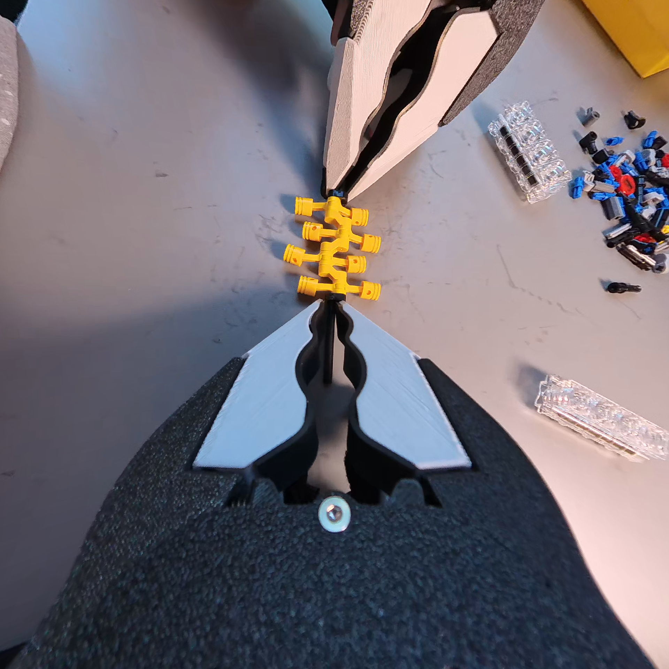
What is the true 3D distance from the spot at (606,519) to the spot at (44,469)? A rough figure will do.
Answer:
Close to 28cm.
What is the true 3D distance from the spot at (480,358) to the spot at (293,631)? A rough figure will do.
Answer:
Close to 16cm.
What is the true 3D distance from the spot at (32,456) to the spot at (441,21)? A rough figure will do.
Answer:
Close to 26cm.
